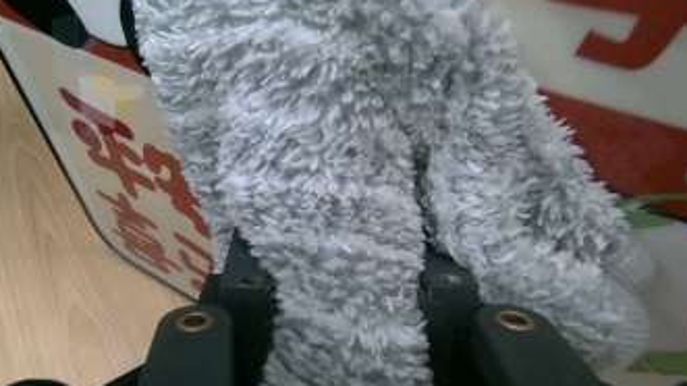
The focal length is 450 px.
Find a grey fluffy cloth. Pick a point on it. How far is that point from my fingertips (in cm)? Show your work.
Where the fingertips would meet: pixel (327, 252), depth ≈ 11.2 cm
Grey fluffy cloth: pixel (370, 138), depth ≈ 7.7 cm
Ahead = object depth - fingertip depth = 7.7 - 11.2 = -3.5 cm
Right of the fingertips ≈ 0.5 cm
Down from the fingertips ≈ -2.1 cm
Straight-line distance = sqrt(ahead^2 + right^2 + down^2) = sqrt((-3.5)^2 + 0.5^2 + (-2.1)^2) = 4.1 cm
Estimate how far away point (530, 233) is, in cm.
8.2
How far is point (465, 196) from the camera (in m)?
0.081
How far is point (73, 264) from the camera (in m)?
0.292
